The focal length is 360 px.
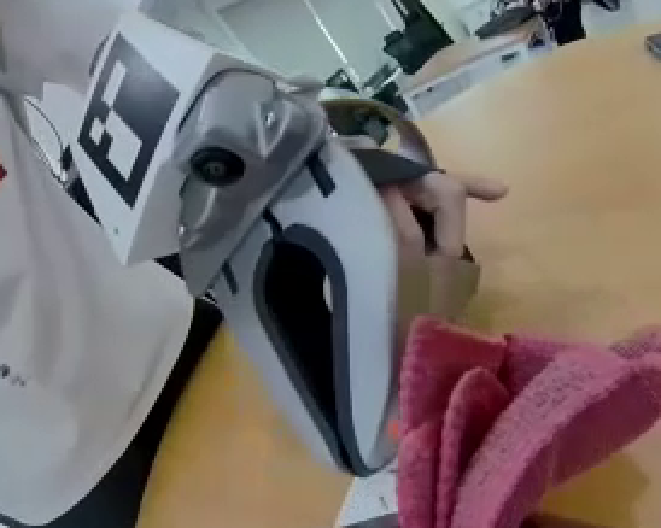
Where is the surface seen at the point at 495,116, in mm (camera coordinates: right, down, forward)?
(185, -185, 405)

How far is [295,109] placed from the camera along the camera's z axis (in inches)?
4.92

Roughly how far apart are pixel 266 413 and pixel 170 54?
23.8 centimetres

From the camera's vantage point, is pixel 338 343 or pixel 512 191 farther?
pixel 512 191

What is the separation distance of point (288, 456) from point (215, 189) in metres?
0.17

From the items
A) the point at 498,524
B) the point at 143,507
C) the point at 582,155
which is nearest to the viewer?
the point at 498,524

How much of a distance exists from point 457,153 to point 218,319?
368 millimetres

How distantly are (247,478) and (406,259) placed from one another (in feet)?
0.71

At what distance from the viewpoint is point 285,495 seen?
19.9 centimetres

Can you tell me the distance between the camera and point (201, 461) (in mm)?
310

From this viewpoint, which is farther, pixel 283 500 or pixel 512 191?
pixel 512 191

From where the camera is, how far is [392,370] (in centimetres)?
10.9

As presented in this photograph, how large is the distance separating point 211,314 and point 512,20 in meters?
2.88

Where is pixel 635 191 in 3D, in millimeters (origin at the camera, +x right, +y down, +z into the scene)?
(178, -53, 171)

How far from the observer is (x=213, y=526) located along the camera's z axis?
9.21 inches

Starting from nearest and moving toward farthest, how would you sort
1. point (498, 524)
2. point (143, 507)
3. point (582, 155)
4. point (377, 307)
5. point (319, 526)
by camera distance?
point (498, 524), point (377, 307), point (319, 526), point (582, 155), point (143, 507)

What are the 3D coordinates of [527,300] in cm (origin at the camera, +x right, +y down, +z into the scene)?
(10.4, 1.8, 17.7)

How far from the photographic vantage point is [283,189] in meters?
0.14

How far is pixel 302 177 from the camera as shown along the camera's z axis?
0.444 feet

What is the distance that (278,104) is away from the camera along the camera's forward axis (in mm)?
125

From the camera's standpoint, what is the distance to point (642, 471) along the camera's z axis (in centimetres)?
7.8

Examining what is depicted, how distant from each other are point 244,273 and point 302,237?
1.45 inches

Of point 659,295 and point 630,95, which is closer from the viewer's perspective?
point 659,295
